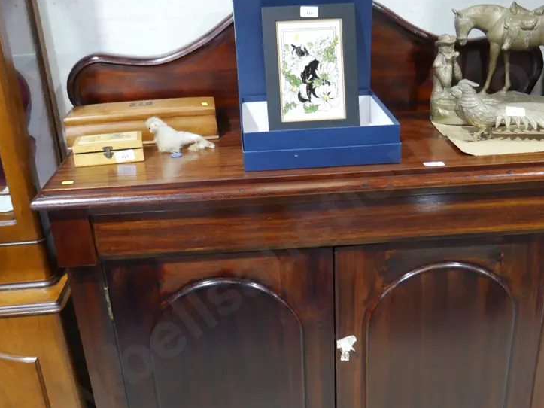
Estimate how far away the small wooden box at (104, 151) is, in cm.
130.5
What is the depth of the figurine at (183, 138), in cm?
131.5
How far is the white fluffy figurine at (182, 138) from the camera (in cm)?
131.5
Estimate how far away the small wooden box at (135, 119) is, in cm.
145.2
